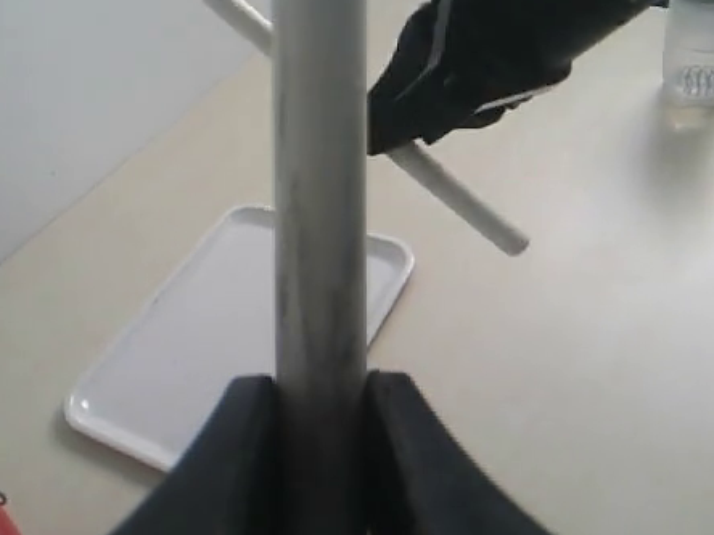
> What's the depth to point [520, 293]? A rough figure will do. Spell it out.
six hundred twenty-eight millimetres
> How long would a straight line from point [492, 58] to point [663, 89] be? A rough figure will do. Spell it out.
five hundred forty-three millimetres
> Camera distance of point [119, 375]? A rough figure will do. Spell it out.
six hundred seventeen millimetres
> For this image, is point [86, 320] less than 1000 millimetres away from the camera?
yes
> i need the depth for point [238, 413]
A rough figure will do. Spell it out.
one hundred one millimetres
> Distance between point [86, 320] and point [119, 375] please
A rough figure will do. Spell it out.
seventy-eight millimetres
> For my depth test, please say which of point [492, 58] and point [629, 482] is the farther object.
point [629, 482]
